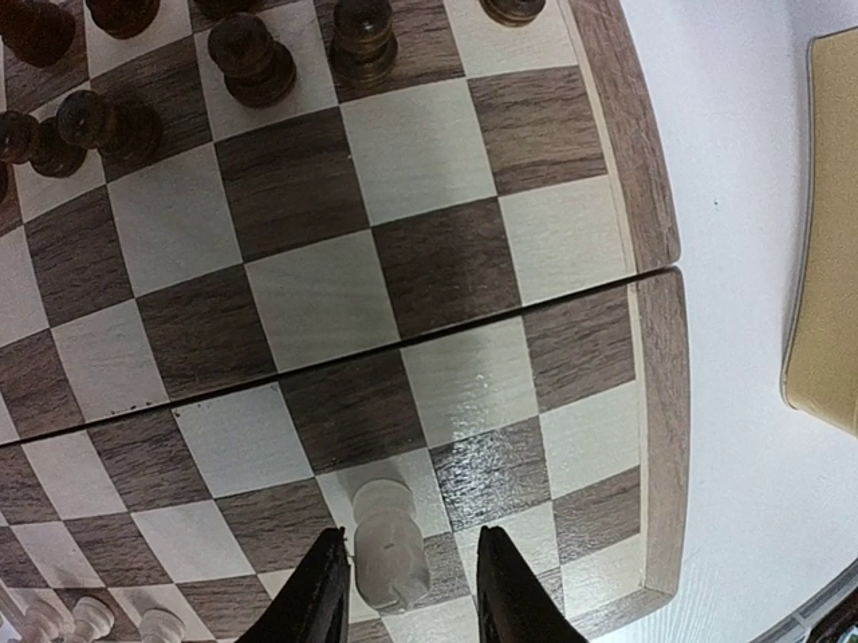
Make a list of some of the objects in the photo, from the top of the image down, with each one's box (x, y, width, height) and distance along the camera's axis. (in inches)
1. brown chess piece: [330, 0, 68, 87], 3.0 in
2. wooden chess board: [0, 0, 688, 643], 4.2 in
3. brown chess piece: [208, 13, 88, 94], 3.1 in
4. brown chess piece: [56, 90, 106, 75], 3.2 in
5. white chess piece: [353, 480, 77, 134], 3.3 in
6. white chess piece: [64, 596, 51, 47], 4.2 in

